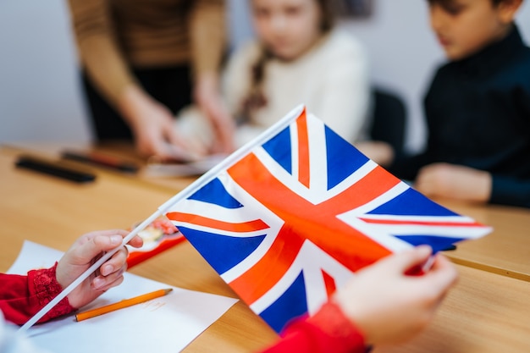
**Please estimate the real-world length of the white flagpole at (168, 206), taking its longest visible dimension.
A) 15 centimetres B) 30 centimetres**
B)

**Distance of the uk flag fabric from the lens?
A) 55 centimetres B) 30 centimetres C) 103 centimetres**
A)

